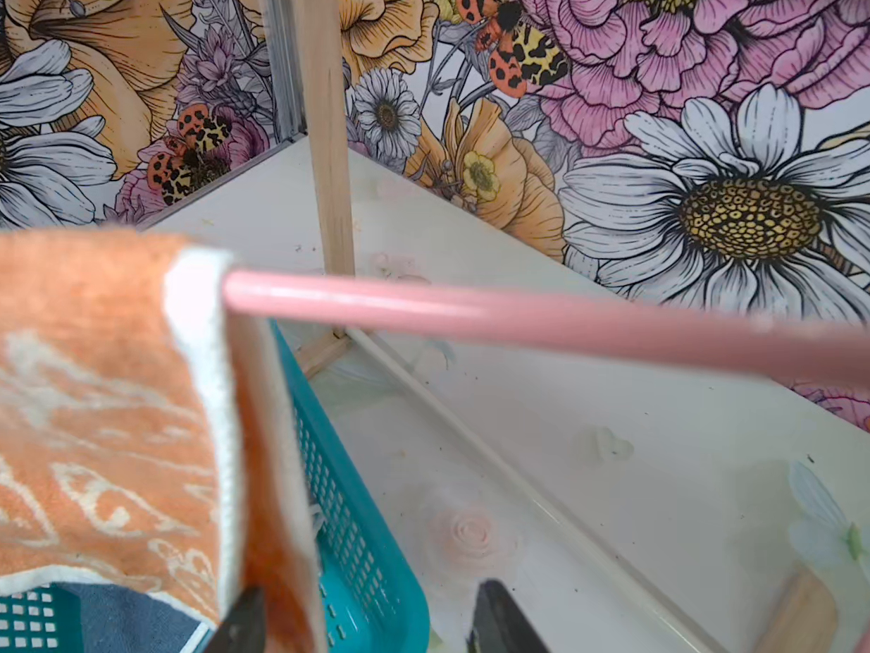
In 3D, how far are the fingertips from the blue towel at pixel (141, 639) (centimeters)?
Answer: roughly 29.5 cm
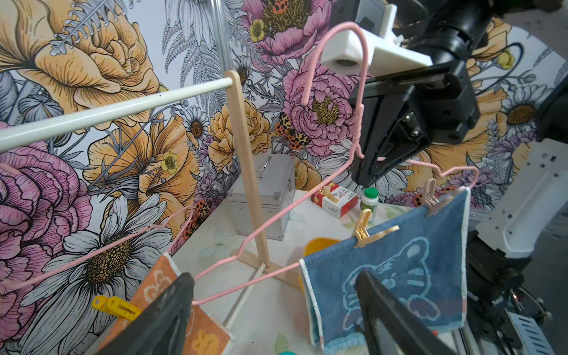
In 3D, how far are the fingertips from the yellow clothespin at pixel (113, 306) (centimeters)?
Answer: roughly 24.9 cm
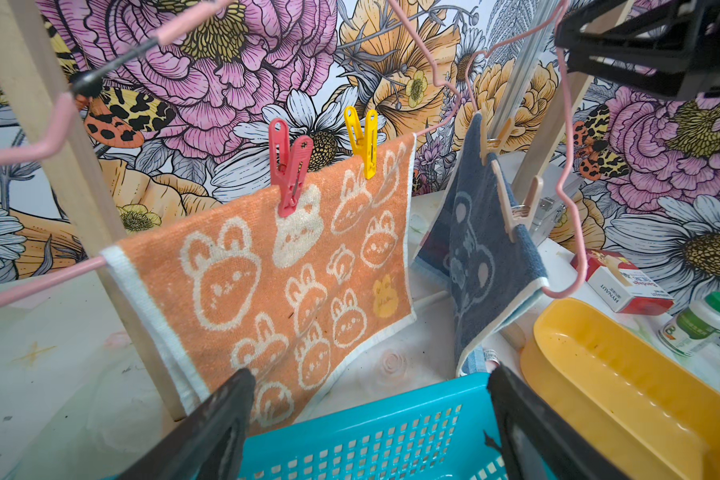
In 3D, how far are the fingertips from the yellow clothespin at pixel (364, 144) (centimeters)?
Answer: roughly 17.4 cm
